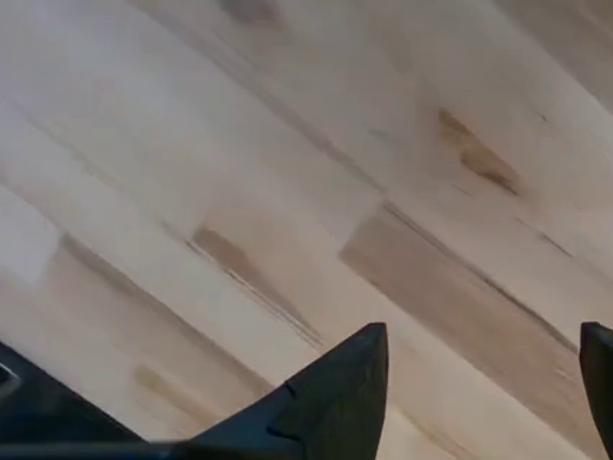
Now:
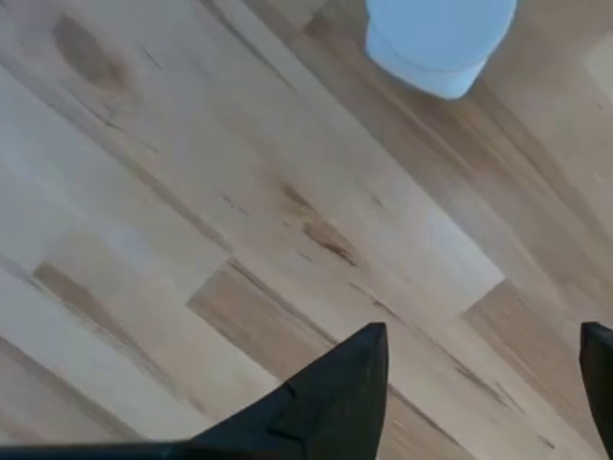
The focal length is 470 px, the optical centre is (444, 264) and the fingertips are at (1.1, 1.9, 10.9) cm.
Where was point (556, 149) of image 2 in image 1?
out of view
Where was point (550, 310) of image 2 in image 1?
out of view
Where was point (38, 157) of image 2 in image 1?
[192, 113]
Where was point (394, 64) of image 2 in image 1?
out of view
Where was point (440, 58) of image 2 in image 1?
out of view
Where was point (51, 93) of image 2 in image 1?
[199, 40]
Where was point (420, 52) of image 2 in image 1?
out of view
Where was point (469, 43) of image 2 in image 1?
out of view
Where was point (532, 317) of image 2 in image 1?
out of view
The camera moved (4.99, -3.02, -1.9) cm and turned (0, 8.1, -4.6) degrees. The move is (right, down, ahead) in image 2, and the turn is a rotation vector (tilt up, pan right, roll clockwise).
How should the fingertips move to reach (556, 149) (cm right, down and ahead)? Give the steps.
Match in image 1: out of view, so can't triangulate
Depth by eye ≈ 21.4 cm
Right of the camera = (x − centre x) × depth ÷ focal length = (556 − 444) × 21.4 ÷ 470 = 5.1 cm
Down from the camera = (y − centre y) × depth ÷ focal length = (149 − 264) × 21.4 ÷ 470 = -5.2 cm
From the fingertips = (right, down, depth) − fingertips = (5.1, -5.2, 21.4) − (1.1, 1.9, 10.9) = (4.0, -7.1, 10.5) cm
Would closing now pinch that exact spot? no
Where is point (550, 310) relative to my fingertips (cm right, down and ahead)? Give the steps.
Match in image 1: out of view, so can't triangulate
Depth by eye ≈ 24.2 cm
Right of the camera = (x − centre x) × depth ÷ focal length = (550 − 444) × 24.2 ÷ 470 = 5.5 cm
Down from the camera = (y − centre y) × depth ÷ focal length = (310 − 264) × 24.2 ÷ 470 = 2.4 cm
From the fingertips = (right, down, depth) − fingertips = (5.5, 2.4, 24.2) − (1.1, 1.9, 10.9) = (4.4, 0.5, 13.3) cm
Would closing now pinch that exact spot? no
